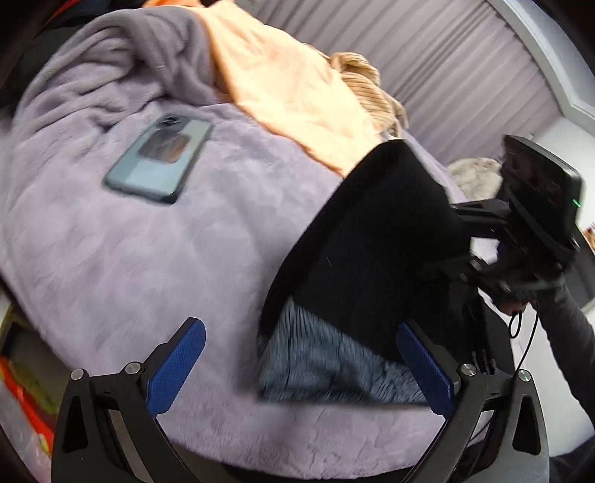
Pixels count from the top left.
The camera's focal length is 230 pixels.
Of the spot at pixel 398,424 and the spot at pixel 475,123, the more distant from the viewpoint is the spot at pixel 475,123.
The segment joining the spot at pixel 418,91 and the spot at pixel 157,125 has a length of 202.8 cm.
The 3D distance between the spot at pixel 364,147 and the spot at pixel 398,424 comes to 52.2 cm.
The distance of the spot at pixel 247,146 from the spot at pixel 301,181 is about 7.6 cm.
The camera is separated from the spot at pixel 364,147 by 47.9 cm.
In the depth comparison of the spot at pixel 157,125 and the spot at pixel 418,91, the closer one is the spot at pixel 157,125.
